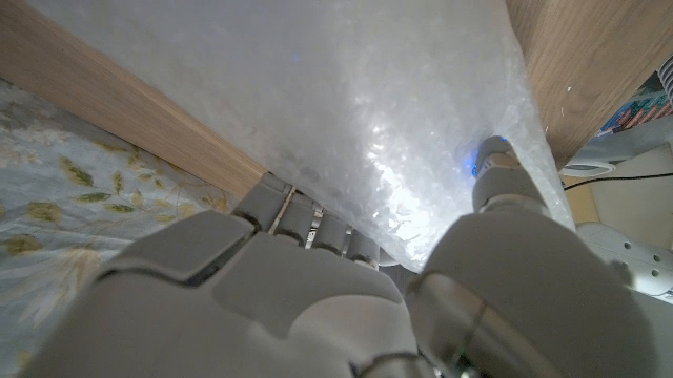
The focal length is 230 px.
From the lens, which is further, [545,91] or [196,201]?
[196,201]

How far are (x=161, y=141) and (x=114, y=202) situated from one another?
0.123m

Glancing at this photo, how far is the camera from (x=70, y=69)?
0.954ft

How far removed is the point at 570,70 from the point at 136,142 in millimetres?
643

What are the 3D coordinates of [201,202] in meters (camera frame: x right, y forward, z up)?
(-0.322, 0.539, -0.011)

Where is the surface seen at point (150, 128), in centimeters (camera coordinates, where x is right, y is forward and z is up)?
(-32.1, 39.5, 10.7)

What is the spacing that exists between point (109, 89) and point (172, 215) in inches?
9.34

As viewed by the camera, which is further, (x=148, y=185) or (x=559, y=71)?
(x=148, y=185)

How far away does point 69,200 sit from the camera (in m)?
0.359

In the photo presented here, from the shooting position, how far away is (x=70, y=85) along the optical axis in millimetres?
317

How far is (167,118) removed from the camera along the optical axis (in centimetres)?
36.4

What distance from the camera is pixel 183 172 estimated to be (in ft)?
1.705

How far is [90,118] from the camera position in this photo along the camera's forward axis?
38.1cm

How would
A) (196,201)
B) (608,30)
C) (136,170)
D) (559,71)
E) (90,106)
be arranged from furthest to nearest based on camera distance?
(196,201) > (136,170) > (90,106) > (559,71) > (608,30)

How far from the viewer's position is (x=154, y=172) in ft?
1.523

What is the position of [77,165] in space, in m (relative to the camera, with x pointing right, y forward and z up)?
(-0.417, 0.369, 0.047)

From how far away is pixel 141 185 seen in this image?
0.441 meters

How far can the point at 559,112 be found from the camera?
0.274m

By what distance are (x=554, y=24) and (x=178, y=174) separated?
24.51 inches

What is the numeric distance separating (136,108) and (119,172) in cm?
13.7

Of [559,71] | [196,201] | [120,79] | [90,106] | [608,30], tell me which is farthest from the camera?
[196,201]

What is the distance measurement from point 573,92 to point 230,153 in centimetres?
50.3

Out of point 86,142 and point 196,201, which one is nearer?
point 86,142
